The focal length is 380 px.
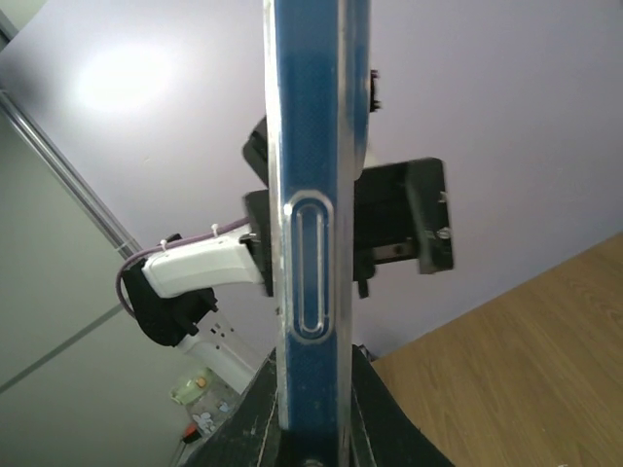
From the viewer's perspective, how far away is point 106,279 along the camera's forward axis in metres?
0.902

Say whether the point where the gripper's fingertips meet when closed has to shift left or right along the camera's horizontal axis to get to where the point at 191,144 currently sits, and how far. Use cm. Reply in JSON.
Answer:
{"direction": "left", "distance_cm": 24.2}

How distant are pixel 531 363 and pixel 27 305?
1.100 meters

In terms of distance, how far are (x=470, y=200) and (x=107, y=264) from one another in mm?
814

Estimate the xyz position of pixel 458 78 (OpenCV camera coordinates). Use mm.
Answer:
(261, -280, 676)

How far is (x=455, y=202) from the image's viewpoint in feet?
2.441

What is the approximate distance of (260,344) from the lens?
902 mm

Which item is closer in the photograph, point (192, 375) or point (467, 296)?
point (467, 296)

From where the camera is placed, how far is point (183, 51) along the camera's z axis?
0.700 metres

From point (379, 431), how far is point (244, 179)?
739mm

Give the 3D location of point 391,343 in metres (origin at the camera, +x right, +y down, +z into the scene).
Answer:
(0.176, 0.243, 0.849)

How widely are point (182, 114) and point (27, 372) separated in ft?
2.725

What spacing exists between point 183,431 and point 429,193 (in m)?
1.059

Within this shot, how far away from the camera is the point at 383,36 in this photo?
665mm

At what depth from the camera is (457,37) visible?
65.6cm

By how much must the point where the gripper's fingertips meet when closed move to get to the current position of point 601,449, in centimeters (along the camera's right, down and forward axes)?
(31.3, 20.1, 31.5)

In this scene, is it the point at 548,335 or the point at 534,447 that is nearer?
the point at 534,447

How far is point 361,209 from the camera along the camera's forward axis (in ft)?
0.776

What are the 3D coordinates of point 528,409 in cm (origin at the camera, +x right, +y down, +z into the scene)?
(28.5, 23.1, 50.0)

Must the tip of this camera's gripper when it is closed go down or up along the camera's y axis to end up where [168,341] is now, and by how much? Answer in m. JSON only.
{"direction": "down", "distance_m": 0.107}

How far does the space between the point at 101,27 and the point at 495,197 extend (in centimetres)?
81.0

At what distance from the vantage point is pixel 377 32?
664 mm

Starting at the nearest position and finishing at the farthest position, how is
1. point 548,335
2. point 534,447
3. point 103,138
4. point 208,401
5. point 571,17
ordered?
point 534,447
point 548,335
point 571,17
point 103,138
point 208,401

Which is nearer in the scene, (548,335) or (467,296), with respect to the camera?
(548,335)

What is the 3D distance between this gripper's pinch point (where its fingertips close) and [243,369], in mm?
467

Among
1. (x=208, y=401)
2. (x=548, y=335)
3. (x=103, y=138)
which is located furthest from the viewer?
(x=208, y=401)

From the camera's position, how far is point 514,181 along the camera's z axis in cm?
72.2
